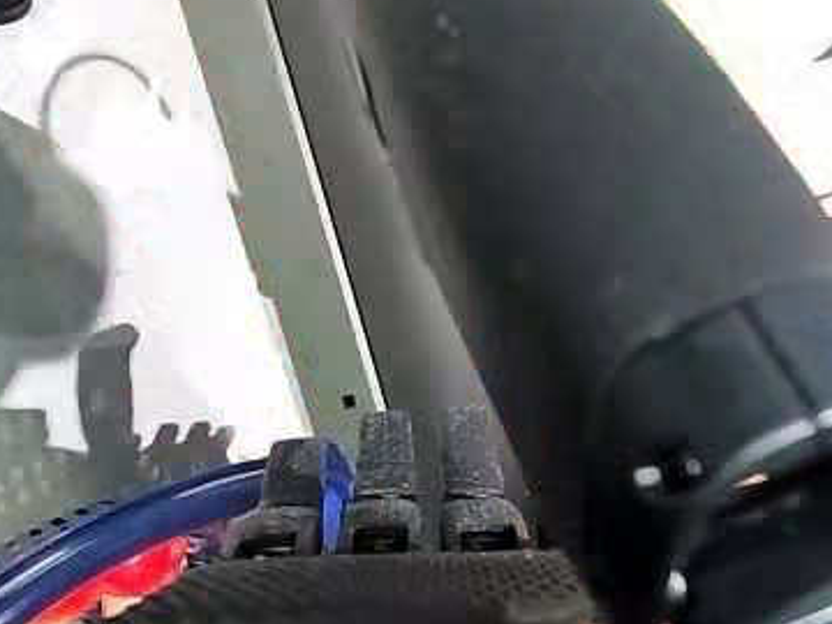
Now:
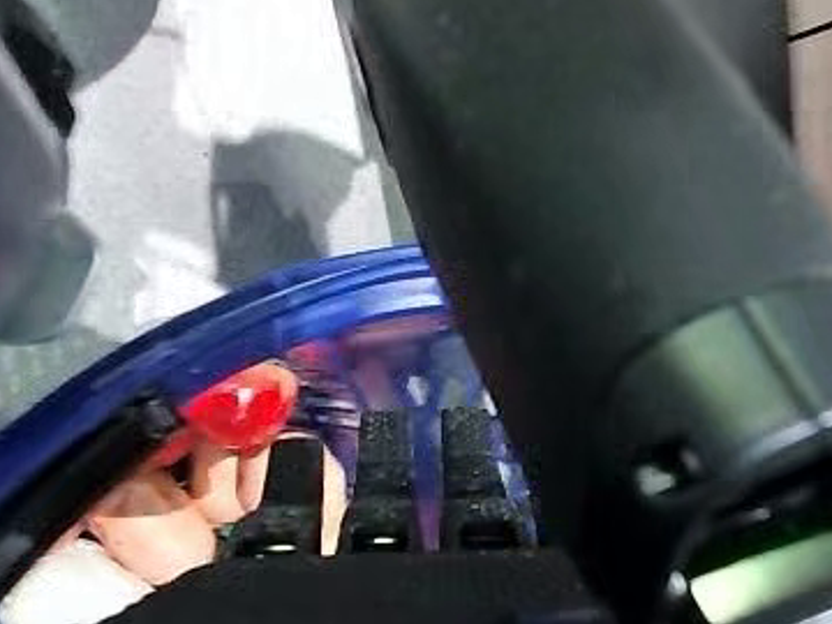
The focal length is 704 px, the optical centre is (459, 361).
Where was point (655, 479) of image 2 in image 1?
on the gripper
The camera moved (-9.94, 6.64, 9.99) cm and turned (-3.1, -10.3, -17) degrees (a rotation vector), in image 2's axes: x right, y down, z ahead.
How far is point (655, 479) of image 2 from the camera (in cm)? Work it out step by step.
Match in image 1: it moves with the camera, so can't triangulate
Estimated depth ~ 5.5 cm
